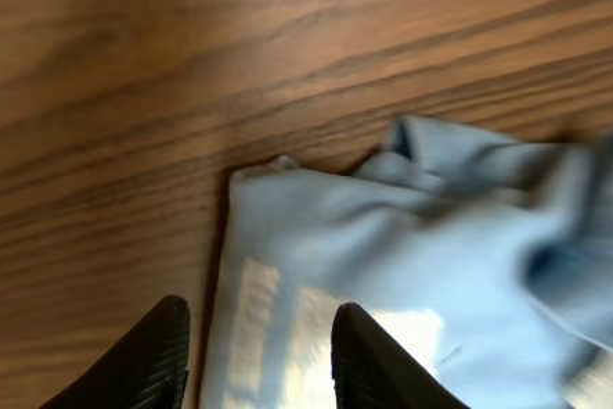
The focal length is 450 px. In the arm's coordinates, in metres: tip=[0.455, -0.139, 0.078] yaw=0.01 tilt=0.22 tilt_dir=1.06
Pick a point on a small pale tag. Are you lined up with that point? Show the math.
Small pale tag: pixel (612, 387)
Going straight down, the gripper lands at: (240, 209)
Error right in the picture ≈ 0.139 m
Error up in the picture ≈ -0.068 m
Picture right, in the arm's axes = (cos(yaw), sin(yaw)) = (cos(0.01), sin(0.01)) = (1.000, 0.010)
Picture up, in the arm's axes = (-sin(yaw), cos(yaw)) = (-0.010, 1.000)
Move = error right · picture right + error up · picture up = 0.139 · (1.000, 0.010) + (-0.068) · (-0.010, 1.000) = (0.140, -0.067) m
New position = tip + move = (0.455, -0.139) + (0.140, -0.067) = (0.595, -0.206) m
Length of the move = √(0.140² + (-0.067)²) = 0.155 m
Lined up (within 0.02 m)? 0.155 ≥ 0.02, so no
